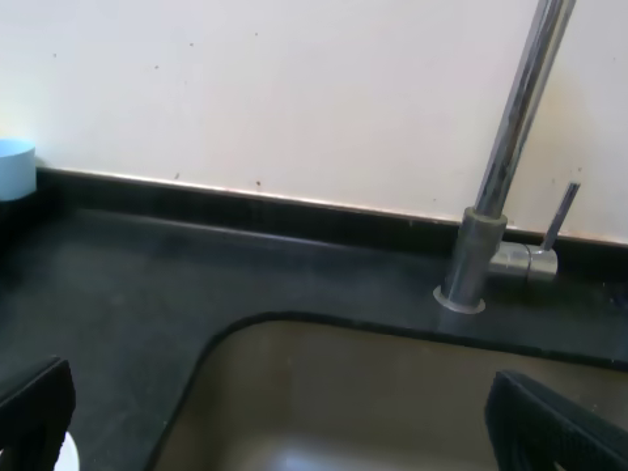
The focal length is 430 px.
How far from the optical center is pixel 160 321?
356 millimetres

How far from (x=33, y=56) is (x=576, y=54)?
22.09 inches

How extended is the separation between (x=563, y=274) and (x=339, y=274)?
0.259 metres

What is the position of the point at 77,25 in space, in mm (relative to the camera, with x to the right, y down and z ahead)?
(-251, -223, 437)

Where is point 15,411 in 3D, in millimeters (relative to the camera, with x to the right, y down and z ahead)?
(-54, 32, 73)

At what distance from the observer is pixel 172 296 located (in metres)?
0.389

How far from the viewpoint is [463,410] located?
31.9 cm

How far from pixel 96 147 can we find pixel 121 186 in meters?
0.055

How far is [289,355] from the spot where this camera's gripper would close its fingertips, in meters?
0.251

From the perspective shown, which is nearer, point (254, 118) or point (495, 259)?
point (495, 259)

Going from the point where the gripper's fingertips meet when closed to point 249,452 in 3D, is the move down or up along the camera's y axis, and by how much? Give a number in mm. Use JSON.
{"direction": "down", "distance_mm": 105}

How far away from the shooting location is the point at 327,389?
31.8 cm

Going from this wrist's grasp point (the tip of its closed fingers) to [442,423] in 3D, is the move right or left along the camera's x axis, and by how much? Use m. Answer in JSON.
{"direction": "right", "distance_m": 0.097}

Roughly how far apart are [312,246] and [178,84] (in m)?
0.233

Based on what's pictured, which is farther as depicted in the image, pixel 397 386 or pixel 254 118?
pixel 254 118

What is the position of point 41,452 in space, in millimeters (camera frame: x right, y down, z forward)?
(-55, 44, 82)

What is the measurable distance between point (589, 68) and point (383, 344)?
32.9cm

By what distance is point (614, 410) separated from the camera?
1.122 feet

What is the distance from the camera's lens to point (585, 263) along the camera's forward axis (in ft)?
1.634

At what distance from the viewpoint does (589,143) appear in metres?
0.456

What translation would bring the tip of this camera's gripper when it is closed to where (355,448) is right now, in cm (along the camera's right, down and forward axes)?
(3.3, 10.7, 18.0)

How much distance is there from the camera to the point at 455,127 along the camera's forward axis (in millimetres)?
455

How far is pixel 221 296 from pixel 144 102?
0.241m

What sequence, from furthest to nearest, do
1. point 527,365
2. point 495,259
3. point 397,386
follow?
1. point 495,259
2. point 527,365
3. point 397,386

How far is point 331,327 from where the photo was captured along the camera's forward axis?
379 mm

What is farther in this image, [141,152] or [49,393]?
[141,152]

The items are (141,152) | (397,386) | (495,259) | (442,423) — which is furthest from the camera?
(141,152)
